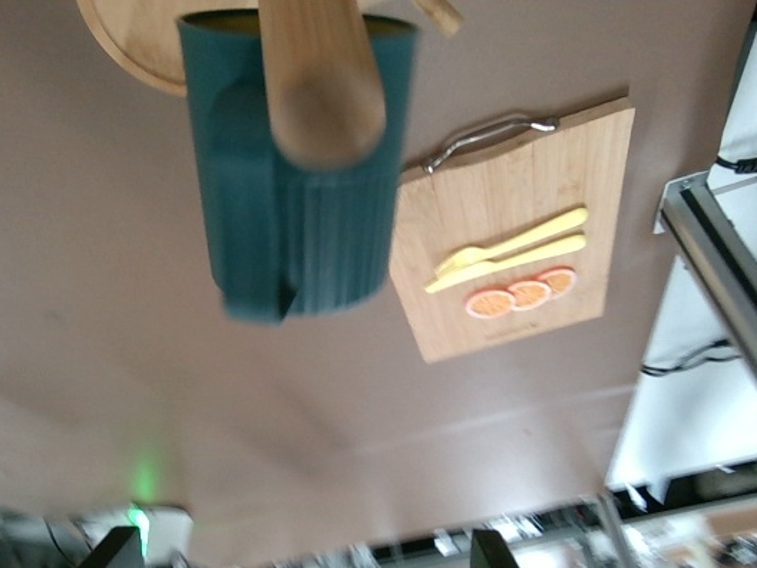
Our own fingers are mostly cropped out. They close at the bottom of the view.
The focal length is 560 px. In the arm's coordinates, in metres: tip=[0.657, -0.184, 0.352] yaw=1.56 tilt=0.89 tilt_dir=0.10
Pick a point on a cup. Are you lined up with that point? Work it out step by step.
Cup: pixel (294, 201)
Where the gripper would land if lowered vertically: (242, 4)
Error right in the picture ≈ 0.011 m
Error up in the picture ≈ 0.064 m, ignoring height (the point only appears below the landing spot because of the viewpoint)
Picture right, in the arm's axes = (cos(yaw), sin(yaw)) = (cos(1.56), sin(1.56)) = (0.011, 1.000)
Picture up, in the arm's axes = (-sin(yaw), cos(yaw)) = (-1.000, 0.011)
Move = error right × picture right + error up × picture up = 0.011 × (0.011, 1.000) + 0.064 × (-1.000, 0.011) = (-0.064, 0.012) m
New position = tip + move = (0.657, -0.184) + (-0.064, 0.012) = (0.593, -0.172) m
Length of the move = √((-0.064)² + 0.012²) = 0.065 m
Lined up (within 0.02 m)? 0.065 ≥ 0.02, so no
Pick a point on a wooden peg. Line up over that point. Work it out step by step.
Wooden peg: pixel (324, 86)
Where the gripper would land if lowered vertically: (242, 4)
Error right in the picture ≈ 0.019 m
Error up in the picture ≈ 0.107 m, ignoring height (the point only appears below the landing spot because of the viewpoint)
Picture right, in the arm's axes = (cos(yaw), sin(yaw)) = (cos(1.56), sin(1.56)) = (0.011, 1.000)
Picture up, in the arm's axes = (-sin(yaw), cos(yaw)) = (-1.000, 0.011)
Move = error right × picture right + error up × picture up = 0.019 × (0.011, 1.000) + 0.107 × (-1.000, 0.011) = (-0.107, 0.020) m
New position = tip + move = (0.657, -0.184) + (-0.107, 0.020) = (0.550, -0.164) m
Length of the move = √((-0.107)² + 0.020²) = 0.109 m
Lined up to begin with (within 0.02 m)? 0.109 ≥ 0.02, so no
